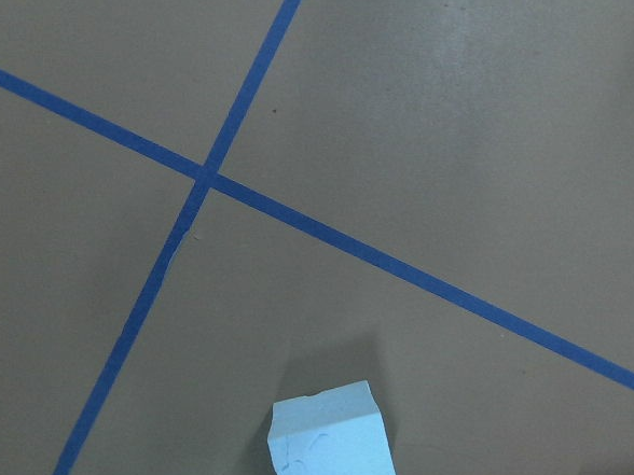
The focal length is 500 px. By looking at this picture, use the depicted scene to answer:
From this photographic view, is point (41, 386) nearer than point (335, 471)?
No

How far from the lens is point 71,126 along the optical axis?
31.4cm

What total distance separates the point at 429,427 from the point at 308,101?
0.726ft

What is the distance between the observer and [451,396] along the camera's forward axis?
0.32m

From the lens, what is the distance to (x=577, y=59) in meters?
0.32

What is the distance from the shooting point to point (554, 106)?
1.043 ft

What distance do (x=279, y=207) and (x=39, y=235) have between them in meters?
0.15

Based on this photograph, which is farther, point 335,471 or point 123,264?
point 123,264

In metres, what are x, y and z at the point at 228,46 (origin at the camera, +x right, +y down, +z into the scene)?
(-0.056, -0.121, 0.315)

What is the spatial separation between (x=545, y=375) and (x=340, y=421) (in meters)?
0.15

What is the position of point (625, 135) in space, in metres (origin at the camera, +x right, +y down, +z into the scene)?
(0.199, -0.066, 0.318)

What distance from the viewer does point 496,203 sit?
317 millimetres

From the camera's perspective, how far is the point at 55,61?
1.031 ft

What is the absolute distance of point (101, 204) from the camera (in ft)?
1.03

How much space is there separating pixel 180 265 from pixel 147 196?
4.8cm

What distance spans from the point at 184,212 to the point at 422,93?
16.9 centimetres

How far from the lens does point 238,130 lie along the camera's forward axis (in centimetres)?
31.5

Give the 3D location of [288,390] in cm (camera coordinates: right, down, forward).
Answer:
(-1.8, 9.7, 31.6)

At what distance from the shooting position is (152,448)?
12.38 inches

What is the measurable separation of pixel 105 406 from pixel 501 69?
13.03 inches
